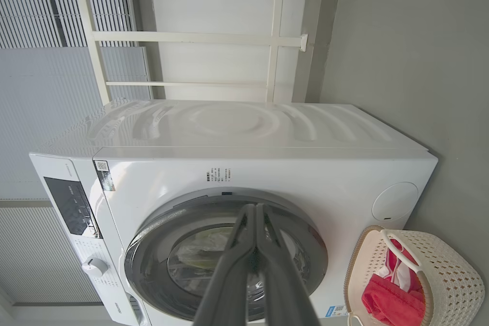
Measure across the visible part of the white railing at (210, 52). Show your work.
Actual size: about 73.3 cm
Edges: (89, 52), (277, 52)
Apparent size = 277 - 89 = 188 px
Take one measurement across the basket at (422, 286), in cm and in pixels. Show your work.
Actual size: about 29.2 cm
Edges: (344, 286), (483, 286)
Apparent size = 483 - 344 = 139 px
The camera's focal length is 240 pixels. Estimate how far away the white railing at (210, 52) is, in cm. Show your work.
Distance from the camera = focal length * actual size / apparent size = 240 * 73.3 / 188 = 93.6 cm
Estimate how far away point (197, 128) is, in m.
0.537
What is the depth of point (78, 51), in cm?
100.4
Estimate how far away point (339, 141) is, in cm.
50.1
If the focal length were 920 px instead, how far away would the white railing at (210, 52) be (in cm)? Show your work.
Distance from the camera = focal length * actual size / apparent size = 920 * 73.3 / 188 = 358.7 cm
